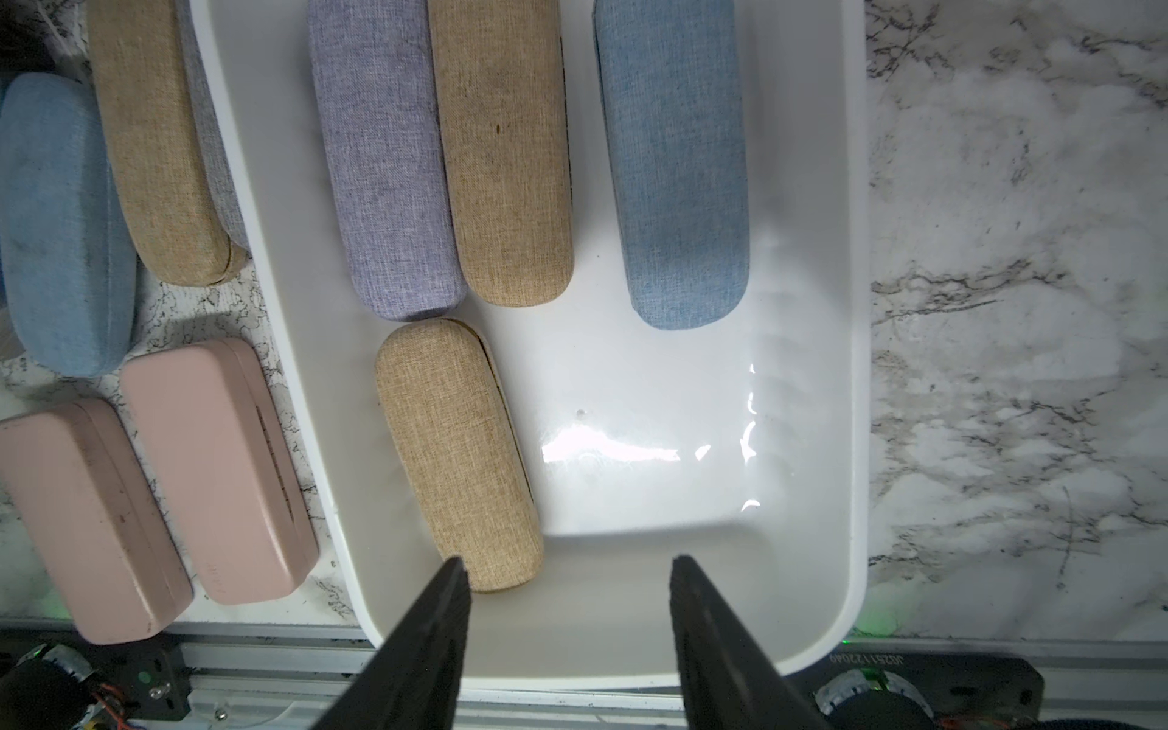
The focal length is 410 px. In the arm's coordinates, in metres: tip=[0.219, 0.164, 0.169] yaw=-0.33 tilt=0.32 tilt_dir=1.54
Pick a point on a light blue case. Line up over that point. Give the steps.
Light blue case: pixel (673, 165)
Spot straight below the gripper: (599, 403)
Error right in the picture ≈ 0.033 m
Error up in the picture ≈ 0.117 m
Picture right, in the arm's axes = (cos(yaw), sin(yaw)) = (cos(-0.33), sin(-0.33)) = (0.946, -0.324)
Picture up, in the arm's axes = (-sin(yaw), cos(yaw)) = (0.324, 0.946)
Move = error right × picture right + error up × picture up = 0.033 × (0.946, -0.324) + 0.117 × (0.324, 0.946) = (0.069, 0.100) m
Target = tip + move = (0.219, 0.164) + (0.069, 0.100) = (0.288, 0.264) m
Length of the move = √(0.069² + 0.100²) = 0.121 m
Lined up before the move (within 0.02 m)? 0.121 ≥ 0.02, so no
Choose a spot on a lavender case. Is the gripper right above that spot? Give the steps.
Lavender case: pixel (385, 171)
Spot straight below the gripper: (599, 403)
Error right in the picture ≈ -0.104 m
Error up in the picture ≈ 0.116 m
Picture right, in the arm's axes = (cos(yaw), sin(yaw)) = (cos(-0.33), sin(-0.33)) = (0.946, -0.324)
Picture up, in the arm's axes = (-sin(yaw), cos(yaw)) = (0.324, 0.946)
Move = error right × picture right + error up × picture up = -0.104 × (0.946, -0.324) + 0.116 × (0.324, 0.946) = (-0.061, 0.143) m
Target = tip + move = (0.219, 0.164) + (-0.061, 0.143) = (0.158, 0.307) m
Length of the move = √((-0.061)² + 0.143²) = 0.155 m
Lined up (within 0.02 m)? 0.155 ≥ 0.02, so no
